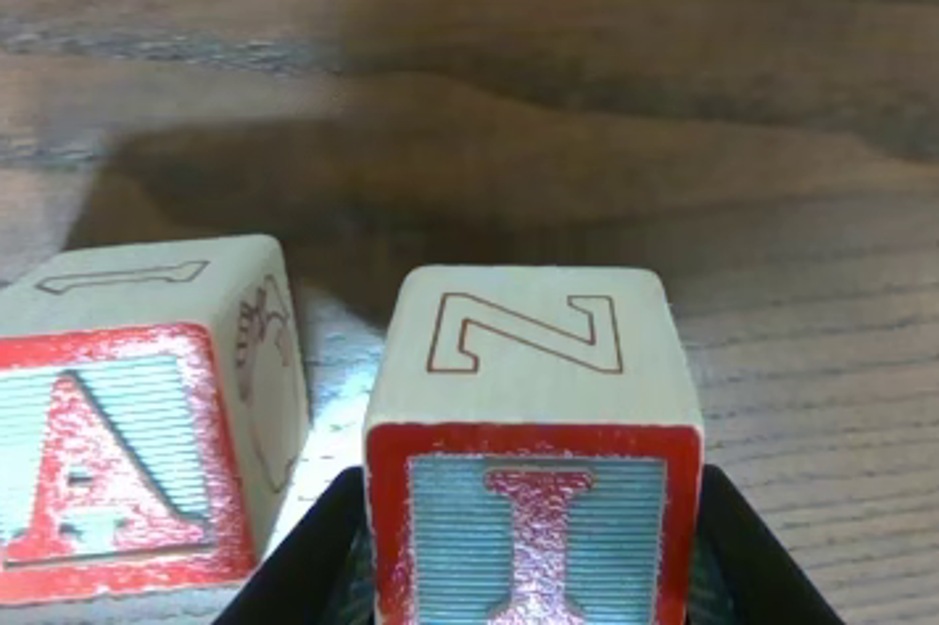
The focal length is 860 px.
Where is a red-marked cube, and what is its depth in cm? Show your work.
Location: (534, 417)
Edge pixels: (367, 464), (699, 470)
Size in the image = √((699 - 367)² + (470 - 464)²) = 332 px
Actual size ≈ 3.0 cm
Distance from the camera = focal length · actual size / size in the image = 860 · 3.0 / 332 = 7.8 cm
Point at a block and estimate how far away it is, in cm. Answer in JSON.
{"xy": [112, 394], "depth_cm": 8.3}
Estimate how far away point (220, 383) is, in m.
0.085
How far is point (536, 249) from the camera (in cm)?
11.4
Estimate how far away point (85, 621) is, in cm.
12.5
